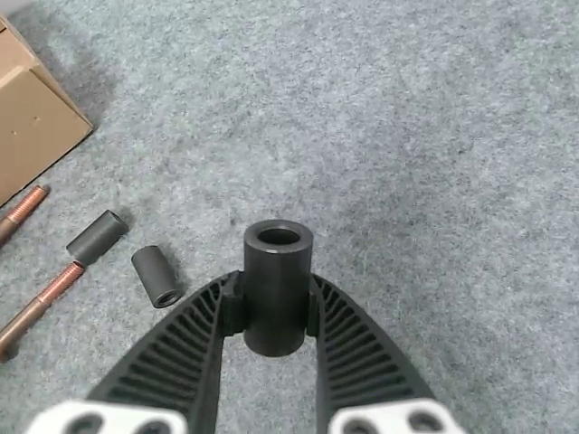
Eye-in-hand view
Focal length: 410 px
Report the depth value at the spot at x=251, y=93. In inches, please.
Approximately 11.7 in.
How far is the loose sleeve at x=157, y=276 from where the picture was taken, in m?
Approximately 0.235 m.
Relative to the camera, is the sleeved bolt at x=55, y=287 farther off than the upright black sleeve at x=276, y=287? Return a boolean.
True
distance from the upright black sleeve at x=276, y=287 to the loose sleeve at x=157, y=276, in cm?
Approximately 14.1 cm.
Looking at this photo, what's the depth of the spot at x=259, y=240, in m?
Approximately 0.123 m.
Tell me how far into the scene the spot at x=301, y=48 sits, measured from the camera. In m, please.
Approximately 0.308 m.
